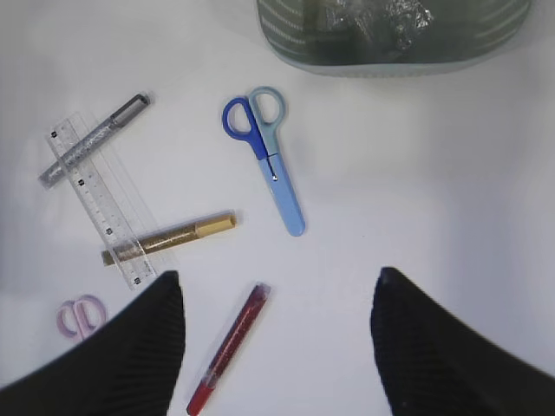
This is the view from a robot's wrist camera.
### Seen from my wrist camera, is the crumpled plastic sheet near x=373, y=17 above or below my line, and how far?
Roughly 6.0 centimeters up.

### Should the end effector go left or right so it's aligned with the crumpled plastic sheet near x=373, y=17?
Confirmed: right.

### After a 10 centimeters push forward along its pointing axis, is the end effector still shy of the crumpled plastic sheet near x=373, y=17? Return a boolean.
true

